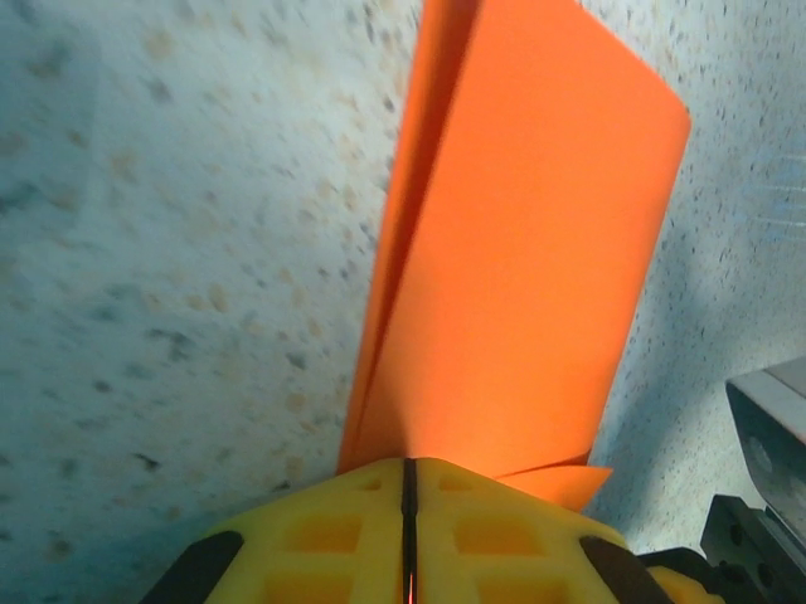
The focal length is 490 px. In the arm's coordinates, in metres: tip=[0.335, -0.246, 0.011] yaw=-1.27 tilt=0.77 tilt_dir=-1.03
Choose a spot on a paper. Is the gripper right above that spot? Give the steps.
Paper: pixel (529, 252)
Spot straight below the gripper: (401, 475)
Offset right in the picture ≈ 0.035 m
Offset up in the picture ≈ 0.039 m
Picture right, in the arm's axes = (cos(yaw), sin(yaw)) = (cos(-1.27), sin(-1.27)) = (0.296, -0.955)
Picture up, in the arm's axes = (-sin(yaw), cos(yaw)) = (0.955, 0.296)
Move = offset right · picture right + offset up · picture up = 0.035 · (0.296, -0.955) + 0.039 · (0.955, 0.296) = (0.048, -0.022) m
New position = tip + move = (0.335, -0.246) + (0.048, -0.022) = (0.383, -0.268) m
Length of the move = √(0.048² + (-0.022)²) = 0.053 m
Lined up (within 0.02 m)? 0.053 ≥ 0.02, so no
